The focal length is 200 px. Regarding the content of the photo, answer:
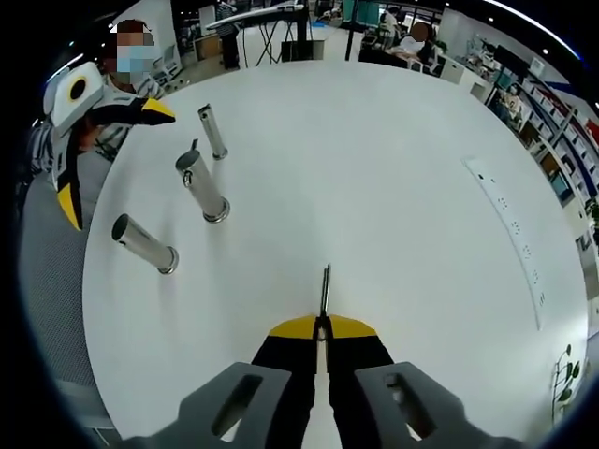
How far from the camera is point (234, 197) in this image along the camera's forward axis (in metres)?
0.173

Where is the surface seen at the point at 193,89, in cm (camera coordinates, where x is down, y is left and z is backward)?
(-33.4, 28.2, -32.2)

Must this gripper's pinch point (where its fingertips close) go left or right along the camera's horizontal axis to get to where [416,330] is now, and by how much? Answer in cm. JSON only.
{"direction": "right", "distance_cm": 7.9}

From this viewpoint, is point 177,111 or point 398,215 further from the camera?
point 177,111

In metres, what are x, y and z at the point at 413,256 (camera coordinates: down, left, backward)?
(0.024, -0.087, -0.152)

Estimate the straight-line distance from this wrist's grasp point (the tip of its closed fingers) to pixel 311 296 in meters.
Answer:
0.018

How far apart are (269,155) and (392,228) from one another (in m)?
0.146

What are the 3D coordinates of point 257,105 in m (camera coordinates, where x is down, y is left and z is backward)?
(-0.192, 0.083, -0.258)

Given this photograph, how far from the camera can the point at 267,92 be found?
282 millimetres

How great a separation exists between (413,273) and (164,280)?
0.212m

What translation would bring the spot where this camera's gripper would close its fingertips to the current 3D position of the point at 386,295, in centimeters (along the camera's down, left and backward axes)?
(-1.1, -5.3, -1.2)

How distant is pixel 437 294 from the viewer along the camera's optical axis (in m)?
0.136

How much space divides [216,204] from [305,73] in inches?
14.87

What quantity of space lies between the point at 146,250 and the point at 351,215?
168mm

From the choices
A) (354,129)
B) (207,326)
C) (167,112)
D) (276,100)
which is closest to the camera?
(207,326)

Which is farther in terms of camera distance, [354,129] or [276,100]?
[276,100]

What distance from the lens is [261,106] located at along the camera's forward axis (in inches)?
10.06

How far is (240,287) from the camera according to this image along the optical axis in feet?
0.447

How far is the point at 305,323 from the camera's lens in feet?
0.331

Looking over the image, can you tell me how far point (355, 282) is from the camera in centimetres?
14.2

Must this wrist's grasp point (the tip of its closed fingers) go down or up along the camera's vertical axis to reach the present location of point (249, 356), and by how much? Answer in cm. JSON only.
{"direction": "down", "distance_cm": 2.8}

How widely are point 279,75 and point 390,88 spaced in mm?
244

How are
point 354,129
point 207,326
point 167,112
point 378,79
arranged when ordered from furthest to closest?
point 378,79, point 354,129, point 167,112, point 207,326

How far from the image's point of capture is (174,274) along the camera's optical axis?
5.37 inches

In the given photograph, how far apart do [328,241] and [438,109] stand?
404 mm

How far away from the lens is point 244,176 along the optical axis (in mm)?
186

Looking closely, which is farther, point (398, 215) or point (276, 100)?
point (276, 100)
